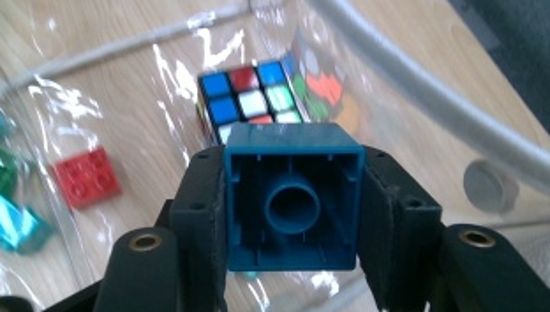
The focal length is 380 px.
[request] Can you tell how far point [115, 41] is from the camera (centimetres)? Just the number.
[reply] 29
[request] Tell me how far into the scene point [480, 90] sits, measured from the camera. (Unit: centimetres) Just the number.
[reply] 35
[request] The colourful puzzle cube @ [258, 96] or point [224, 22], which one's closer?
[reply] colourful puzzle cube @ [258, 96]
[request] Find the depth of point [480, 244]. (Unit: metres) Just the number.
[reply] 0.07
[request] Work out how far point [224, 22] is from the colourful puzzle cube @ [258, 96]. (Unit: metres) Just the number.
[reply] 0.11
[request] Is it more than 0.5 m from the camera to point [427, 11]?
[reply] no
